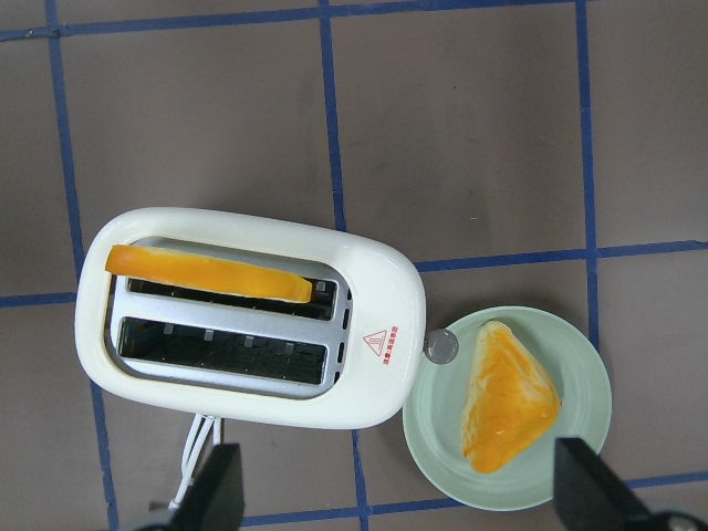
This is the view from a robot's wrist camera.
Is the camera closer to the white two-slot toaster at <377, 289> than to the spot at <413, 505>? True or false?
True.
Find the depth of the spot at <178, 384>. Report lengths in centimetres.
Around 32.2cm.
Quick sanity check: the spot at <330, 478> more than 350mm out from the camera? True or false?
True.
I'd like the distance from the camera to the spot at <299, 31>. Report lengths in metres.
Around 0.466m.
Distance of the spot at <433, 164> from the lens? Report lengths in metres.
Around 0.483m.
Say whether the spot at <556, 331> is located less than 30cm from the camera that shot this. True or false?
False.
